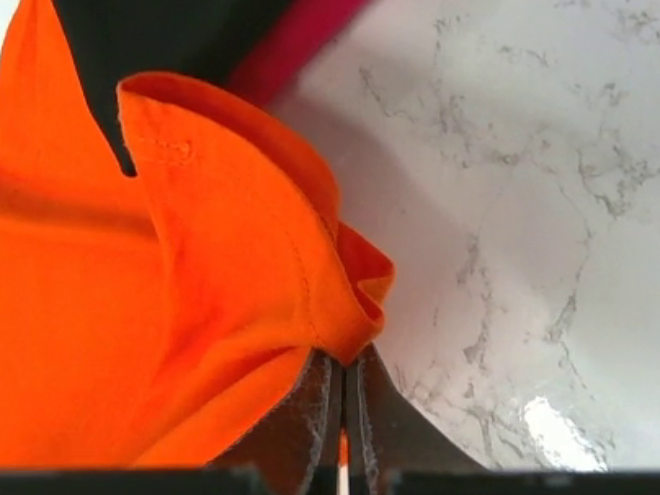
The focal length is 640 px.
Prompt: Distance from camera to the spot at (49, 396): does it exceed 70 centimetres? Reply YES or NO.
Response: NO

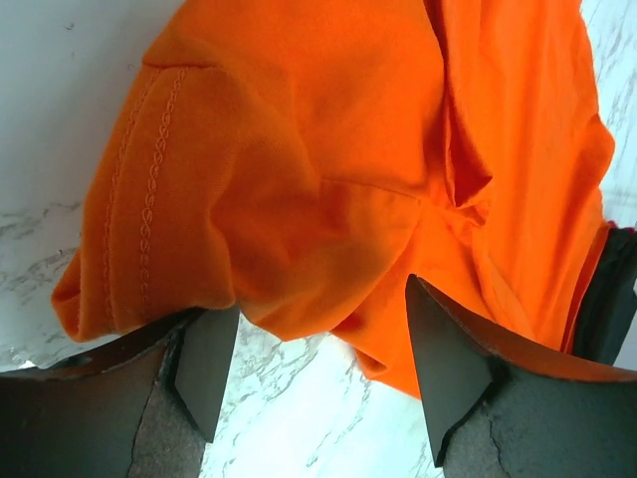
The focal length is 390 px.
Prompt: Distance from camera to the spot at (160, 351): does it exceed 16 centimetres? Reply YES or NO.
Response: NO

